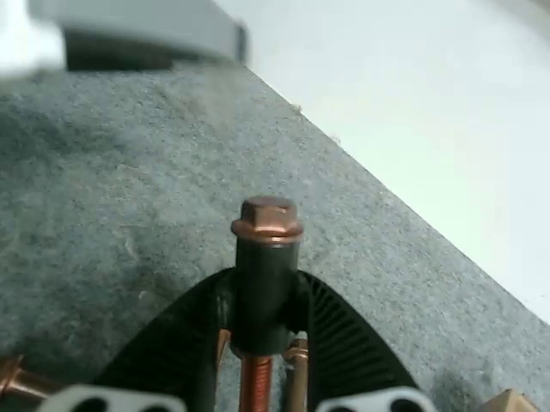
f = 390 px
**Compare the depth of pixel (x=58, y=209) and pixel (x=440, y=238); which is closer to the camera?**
It looks like pixel (x=58, y=209) is nearer.

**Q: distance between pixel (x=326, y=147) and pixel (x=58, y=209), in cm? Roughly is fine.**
Roughly 30 centimetres in a straight line.

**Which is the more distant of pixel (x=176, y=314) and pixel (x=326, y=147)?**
Farther: pixel (x=326, y=147)

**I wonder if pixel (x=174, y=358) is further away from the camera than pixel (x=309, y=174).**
no

